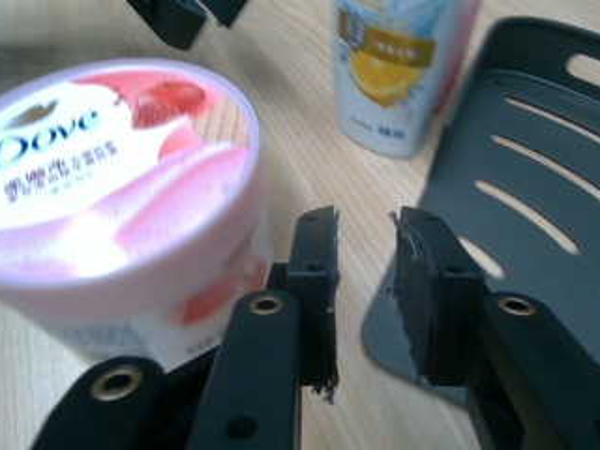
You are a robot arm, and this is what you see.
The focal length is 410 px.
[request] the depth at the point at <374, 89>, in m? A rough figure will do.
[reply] 0.19 m
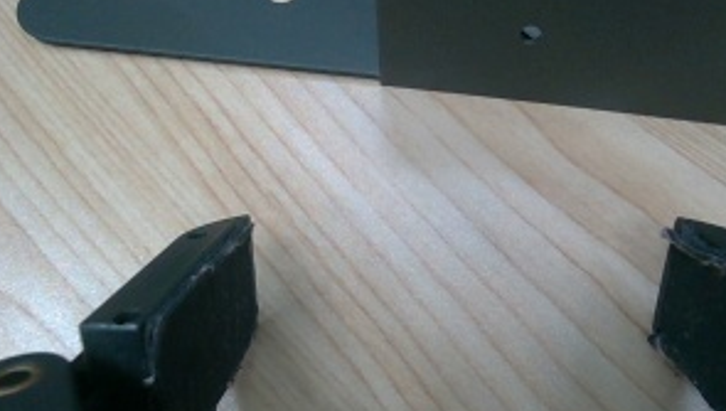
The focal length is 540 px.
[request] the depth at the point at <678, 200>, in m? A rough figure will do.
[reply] 0.11 m
